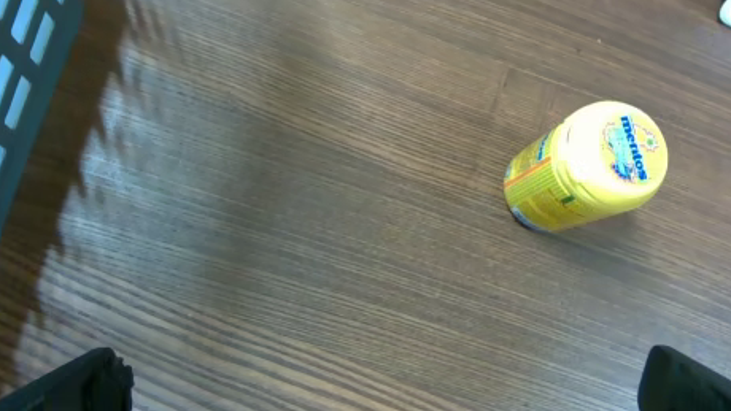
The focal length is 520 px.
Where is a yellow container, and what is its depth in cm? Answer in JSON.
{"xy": [585, 175], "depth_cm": 24.8}
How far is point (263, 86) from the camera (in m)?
0.330
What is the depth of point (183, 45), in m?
0.328
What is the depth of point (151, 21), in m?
0.328
